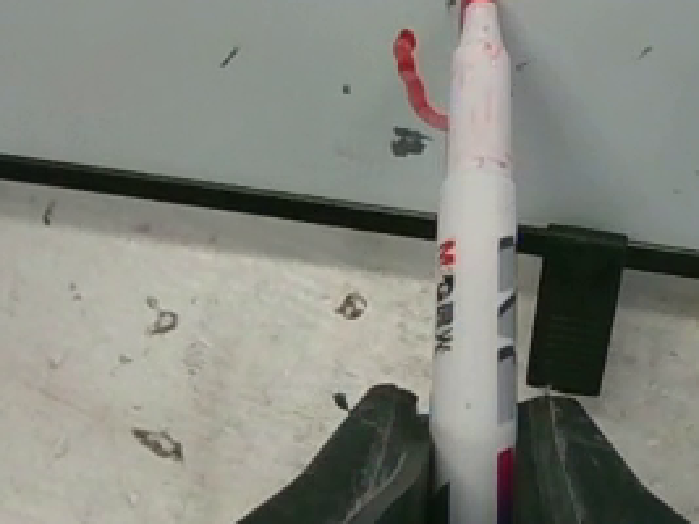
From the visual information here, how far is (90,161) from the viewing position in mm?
205

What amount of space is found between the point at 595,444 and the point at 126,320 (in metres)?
0.133

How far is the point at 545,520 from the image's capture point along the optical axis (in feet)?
0.312

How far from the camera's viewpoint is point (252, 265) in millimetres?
225

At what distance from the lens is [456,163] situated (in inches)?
5.63

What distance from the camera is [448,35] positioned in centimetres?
16.8

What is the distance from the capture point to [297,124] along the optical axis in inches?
7.36

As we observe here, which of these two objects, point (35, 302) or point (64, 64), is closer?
point (64, 64)

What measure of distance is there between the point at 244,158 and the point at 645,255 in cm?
6.9

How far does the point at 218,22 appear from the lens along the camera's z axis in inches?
7.00

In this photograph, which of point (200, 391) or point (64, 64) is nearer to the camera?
point (64, 64)

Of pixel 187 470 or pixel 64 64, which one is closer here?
pixel 64 64

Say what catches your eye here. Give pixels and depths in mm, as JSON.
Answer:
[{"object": "red marker", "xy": [472, 197], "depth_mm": 140}]

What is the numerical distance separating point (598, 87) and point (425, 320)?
0.066 m

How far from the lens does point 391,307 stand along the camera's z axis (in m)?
0.218

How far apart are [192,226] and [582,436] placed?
127mm

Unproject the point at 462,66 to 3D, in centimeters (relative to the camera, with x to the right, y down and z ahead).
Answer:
(1.5, -2.6, 15.2)

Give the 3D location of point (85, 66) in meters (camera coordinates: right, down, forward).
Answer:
(-0.042, -0.032, 0.191)
